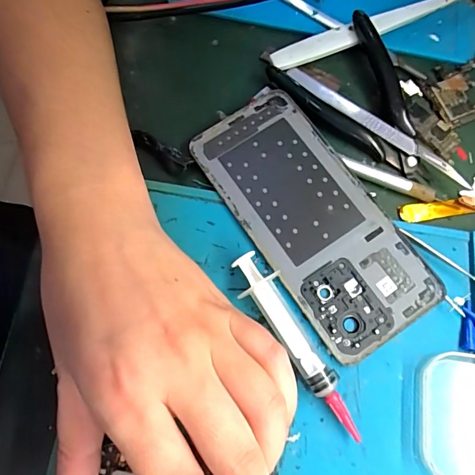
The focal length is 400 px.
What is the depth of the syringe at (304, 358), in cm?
20.6
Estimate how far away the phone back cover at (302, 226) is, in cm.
23.0
